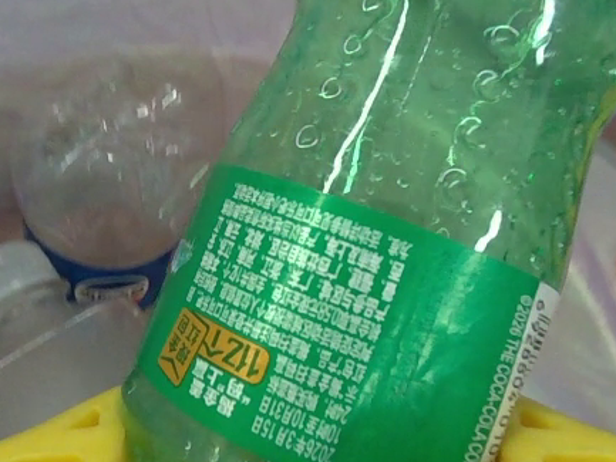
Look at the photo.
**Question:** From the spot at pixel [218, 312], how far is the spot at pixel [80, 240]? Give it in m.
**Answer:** Approx. 0.125 metres

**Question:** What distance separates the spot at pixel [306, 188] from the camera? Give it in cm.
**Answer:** Approx. 7.1 centimetres

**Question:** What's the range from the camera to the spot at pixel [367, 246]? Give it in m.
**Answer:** Approx. 0.068 metres

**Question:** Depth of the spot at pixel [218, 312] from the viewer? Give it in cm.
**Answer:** Approx. 7.2 centimetres

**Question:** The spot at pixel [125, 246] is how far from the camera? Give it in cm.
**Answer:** Approx. 18.3 centimetres

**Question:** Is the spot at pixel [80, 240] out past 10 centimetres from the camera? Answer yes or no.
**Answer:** Yes

